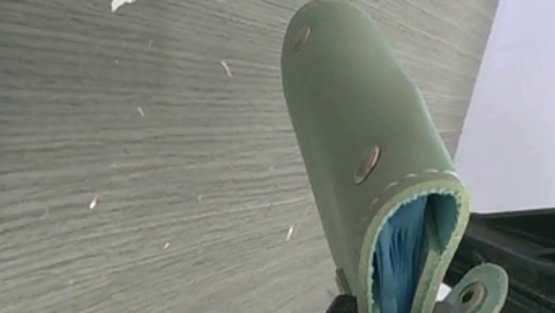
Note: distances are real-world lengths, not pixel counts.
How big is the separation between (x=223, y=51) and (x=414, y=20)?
219 millimetres

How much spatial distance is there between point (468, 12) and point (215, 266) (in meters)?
0.352

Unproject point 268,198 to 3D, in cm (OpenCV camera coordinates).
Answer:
(-0.3, 2.0, 33.9)

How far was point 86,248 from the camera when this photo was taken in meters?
0.233

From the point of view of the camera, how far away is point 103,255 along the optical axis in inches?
9.50

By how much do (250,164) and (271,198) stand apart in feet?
0.108

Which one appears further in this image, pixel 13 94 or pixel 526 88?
pixel 526 88

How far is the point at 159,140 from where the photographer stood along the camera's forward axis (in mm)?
251

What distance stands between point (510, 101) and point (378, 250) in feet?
1.962

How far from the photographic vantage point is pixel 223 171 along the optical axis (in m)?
0.293

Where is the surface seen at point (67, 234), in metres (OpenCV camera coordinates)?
(-0.062, 0.024, 0.223)

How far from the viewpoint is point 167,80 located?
0.246 m

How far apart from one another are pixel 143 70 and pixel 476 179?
52.0 cm

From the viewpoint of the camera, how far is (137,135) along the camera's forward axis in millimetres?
240

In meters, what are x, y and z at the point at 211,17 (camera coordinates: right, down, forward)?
(-0.021, -0.048, 0.258)

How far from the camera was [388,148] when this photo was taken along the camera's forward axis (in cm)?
12.3

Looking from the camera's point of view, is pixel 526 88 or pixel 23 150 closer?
pixel 23 150

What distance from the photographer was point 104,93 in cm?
22.1

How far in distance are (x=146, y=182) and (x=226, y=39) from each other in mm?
61

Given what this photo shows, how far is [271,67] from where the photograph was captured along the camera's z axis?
0.306 meters
